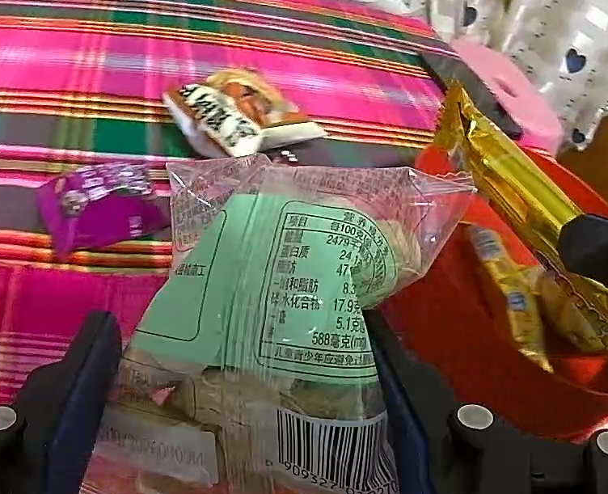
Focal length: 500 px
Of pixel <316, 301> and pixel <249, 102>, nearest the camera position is pixel <316, 301>.
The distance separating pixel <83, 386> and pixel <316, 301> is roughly 4.9 centimetres.
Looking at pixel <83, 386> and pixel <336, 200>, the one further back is pixel <336, 200>.
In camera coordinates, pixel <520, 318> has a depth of 26.6 centimetres.
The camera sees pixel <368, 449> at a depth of 9.3 centimetres.
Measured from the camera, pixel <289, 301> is 10.2 centimetres away.
